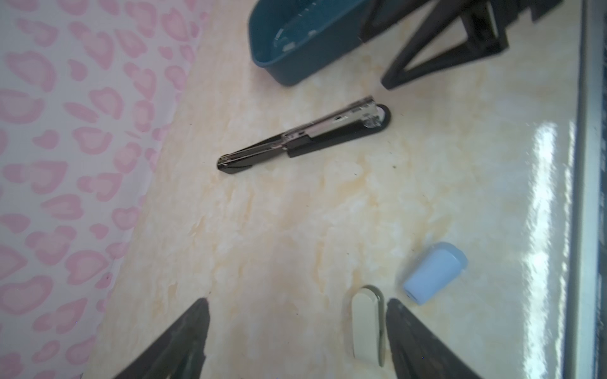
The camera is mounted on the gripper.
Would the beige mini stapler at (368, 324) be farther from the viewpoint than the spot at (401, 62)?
yes

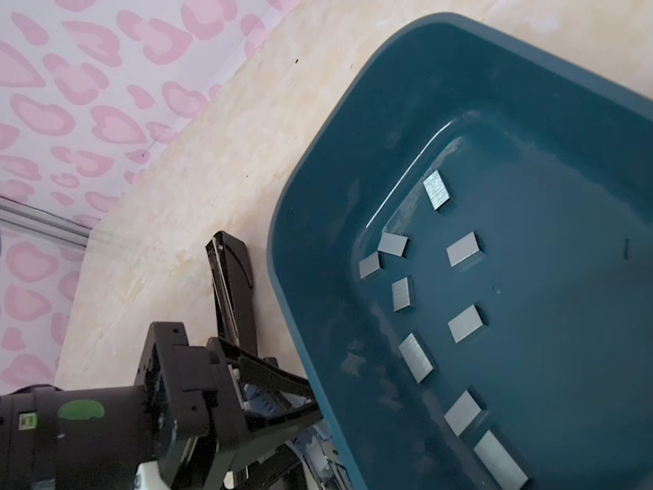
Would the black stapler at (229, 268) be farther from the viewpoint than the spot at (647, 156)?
yes

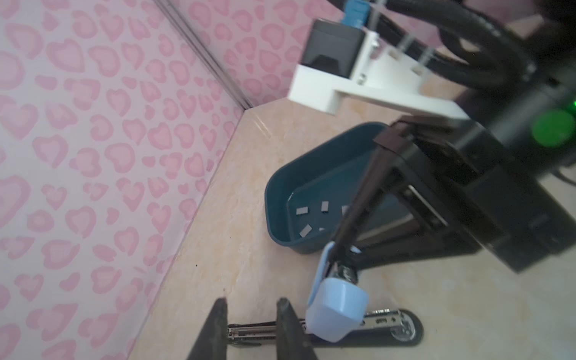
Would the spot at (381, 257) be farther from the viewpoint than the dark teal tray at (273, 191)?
no

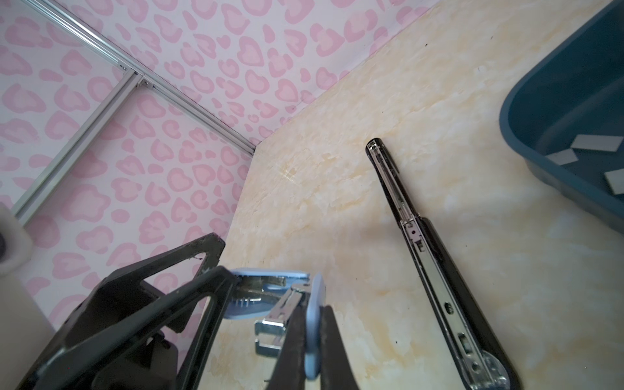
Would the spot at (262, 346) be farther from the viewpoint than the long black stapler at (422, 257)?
no

